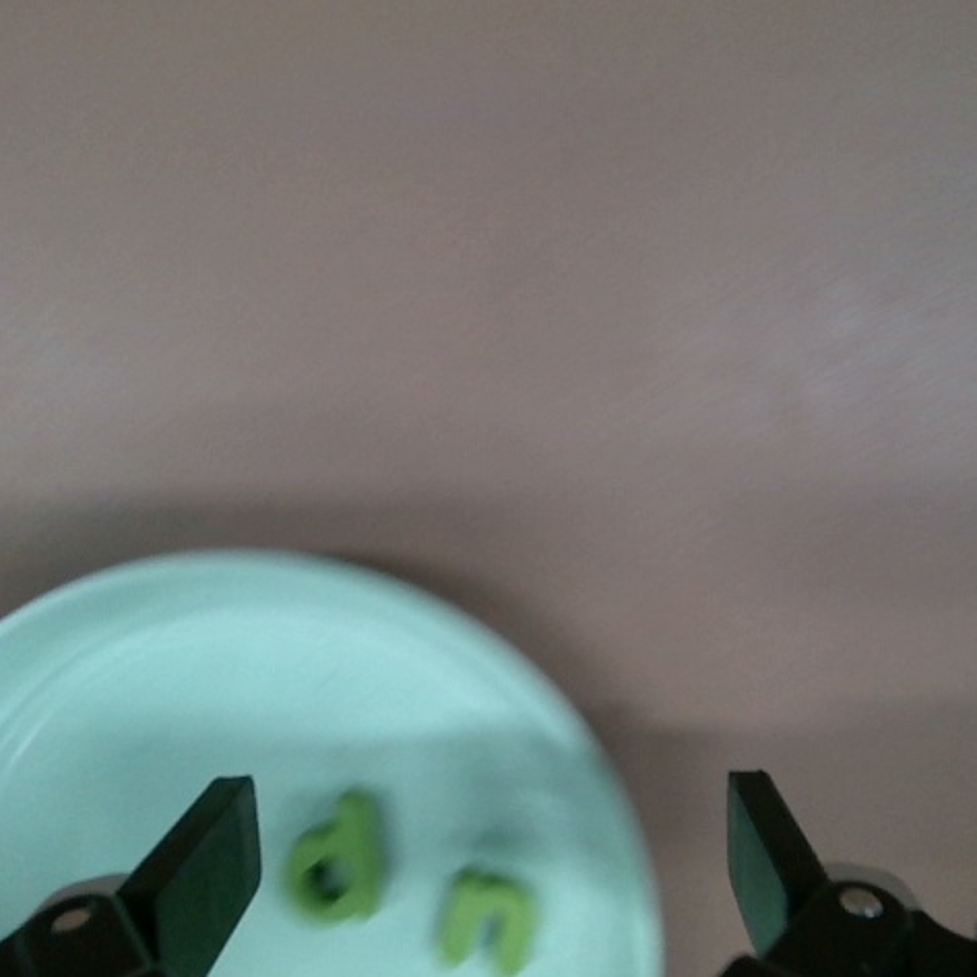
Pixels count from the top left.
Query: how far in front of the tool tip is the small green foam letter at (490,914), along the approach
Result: 3.1 cm forward.
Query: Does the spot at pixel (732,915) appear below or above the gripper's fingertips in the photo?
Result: The spot at pixel (732,915) appears below the gripper's fingertips in the photo.
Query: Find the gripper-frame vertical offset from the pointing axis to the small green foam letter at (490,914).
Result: Go 5.0 cm down.
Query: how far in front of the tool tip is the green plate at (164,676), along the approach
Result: 4.0 cm forward.
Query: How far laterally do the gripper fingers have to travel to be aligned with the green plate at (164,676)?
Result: Approximately 8.6 cm to the left.
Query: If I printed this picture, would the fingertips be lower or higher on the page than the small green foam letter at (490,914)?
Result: In the picture, the fingertips appear higher than the small green foam letter at (490,914).
